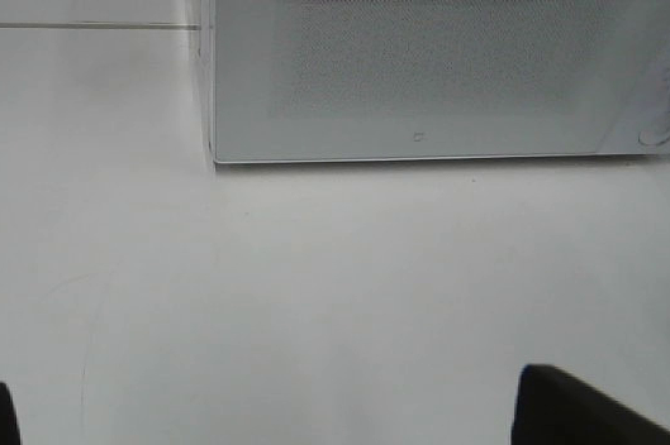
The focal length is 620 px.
* **shift to point the gripper at the microwave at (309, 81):** right by 3.6 cm / up by 4.2 cm
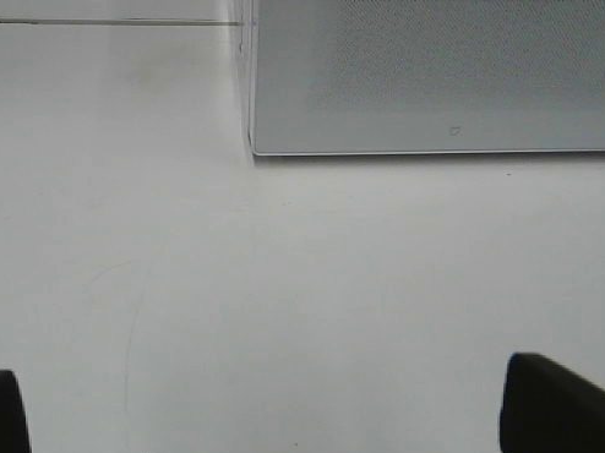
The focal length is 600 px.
* **shift to point the gripper at the white boxy microwave oven:** right by 6.5 cm / up by 4.4 cm
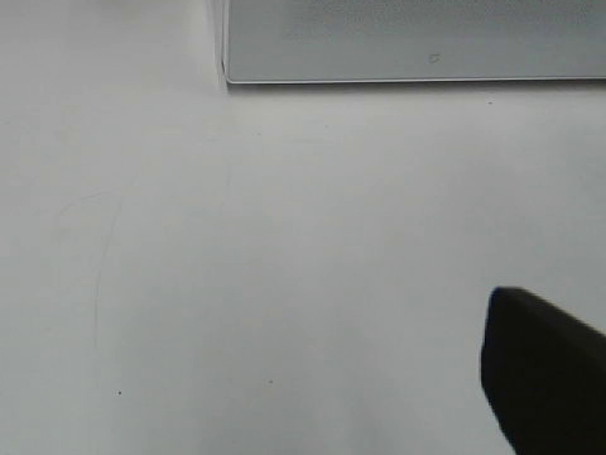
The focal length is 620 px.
* **shift to point the gripper at the white boxy microwave oven:** right by 6.8 cm / up by 4.4 cm
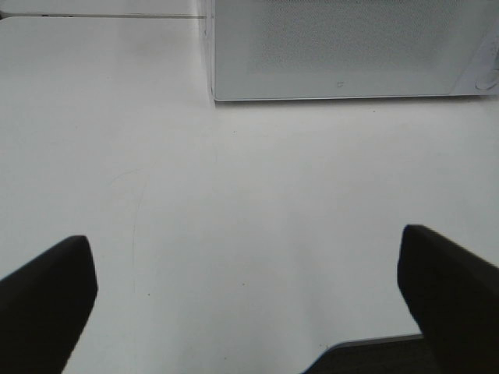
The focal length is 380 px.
* **shift to point the gripper at the white boxy microwave oven:** right by 4.0 cm / up by 4.2 cm
